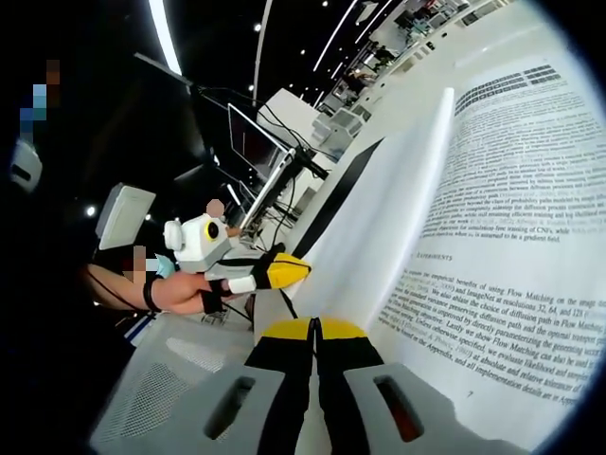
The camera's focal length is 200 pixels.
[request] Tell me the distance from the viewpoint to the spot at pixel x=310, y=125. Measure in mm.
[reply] It's about 4021 millimetres away.
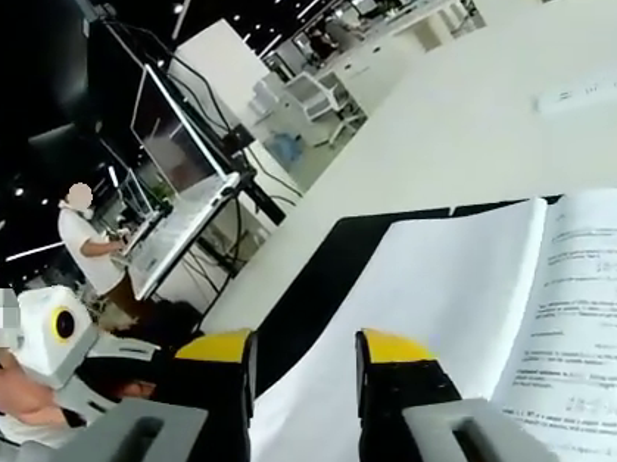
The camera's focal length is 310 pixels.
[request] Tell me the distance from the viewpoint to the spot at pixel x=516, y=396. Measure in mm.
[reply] It's about 124 millimetres away.
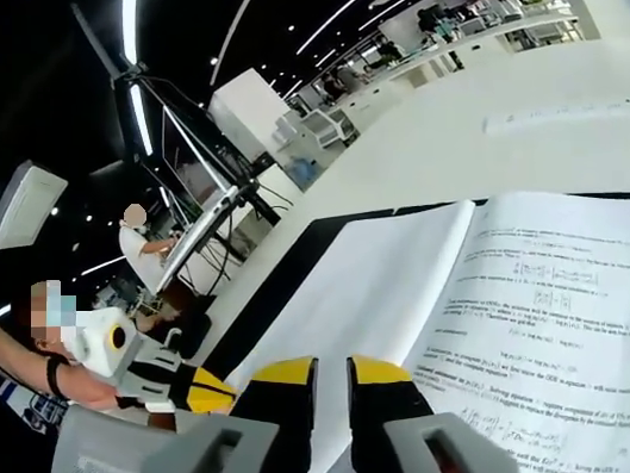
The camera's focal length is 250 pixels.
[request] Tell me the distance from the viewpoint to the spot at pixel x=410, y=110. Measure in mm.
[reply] It's about 595 millimetres away.
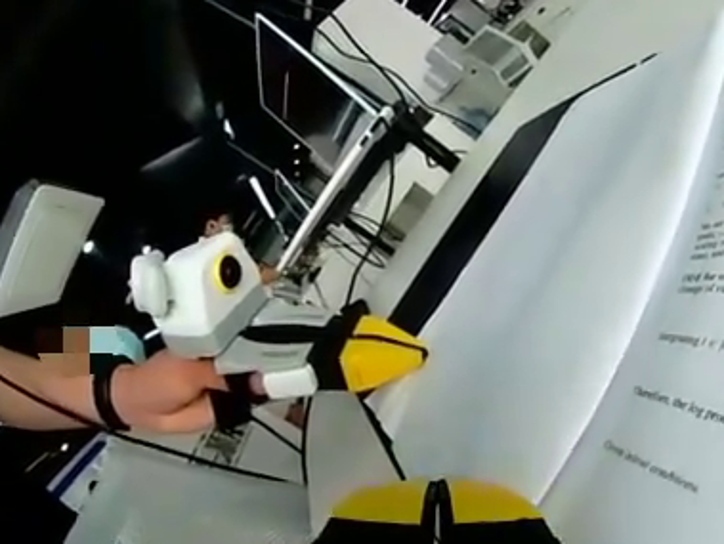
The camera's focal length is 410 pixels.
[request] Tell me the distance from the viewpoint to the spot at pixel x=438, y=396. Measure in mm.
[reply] It's about 187 millimetres away.
